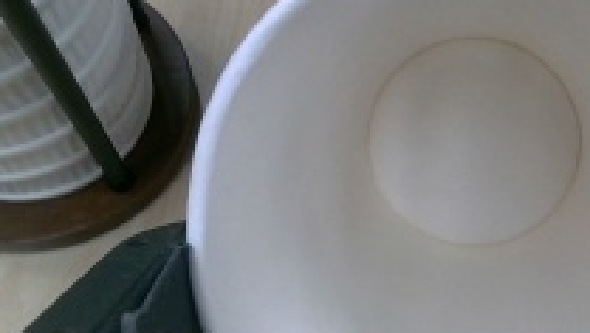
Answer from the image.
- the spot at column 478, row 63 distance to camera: 0.116 m
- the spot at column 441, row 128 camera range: 0.130 m
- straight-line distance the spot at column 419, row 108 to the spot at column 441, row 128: 0.007 m
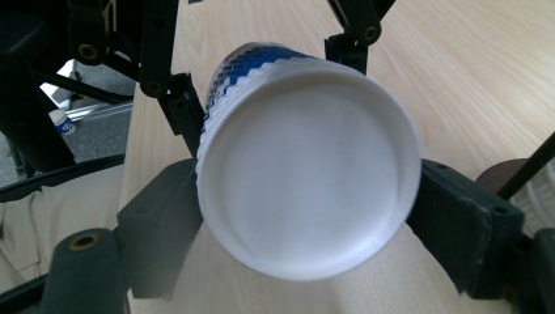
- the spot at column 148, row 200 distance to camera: 0.068 m
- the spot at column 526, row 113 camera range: 0.230 m
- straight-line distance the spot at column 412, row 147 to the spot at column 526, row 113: 0.239 m
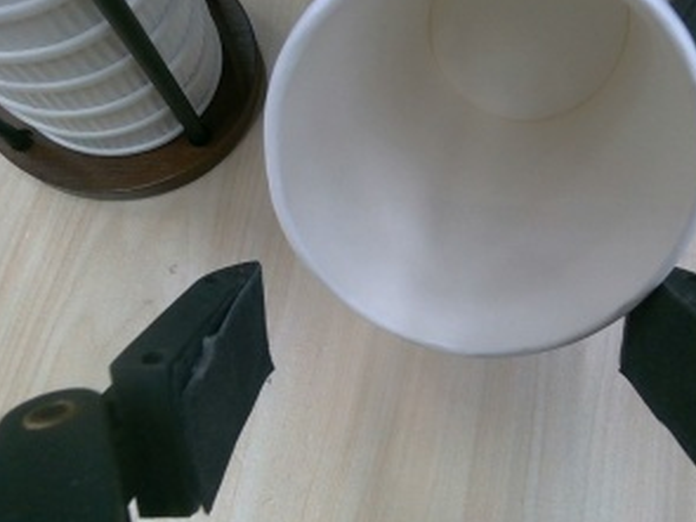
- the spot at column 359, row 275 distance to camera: 0.105 m
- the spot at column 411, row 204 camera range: 0.101 m
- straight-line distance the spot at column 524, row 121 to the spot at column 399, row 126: 0.035 m
